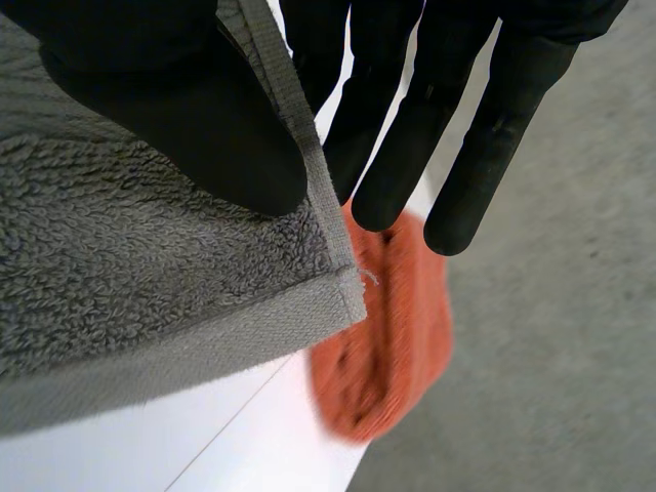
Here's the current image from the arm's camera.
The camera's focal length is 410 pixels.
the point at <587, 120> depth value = 20.6 inches
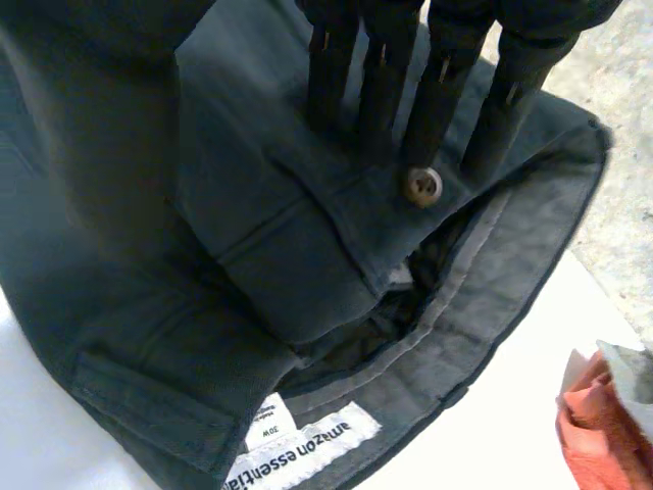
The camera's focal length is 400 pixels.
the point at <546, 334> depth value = 14.7 inches
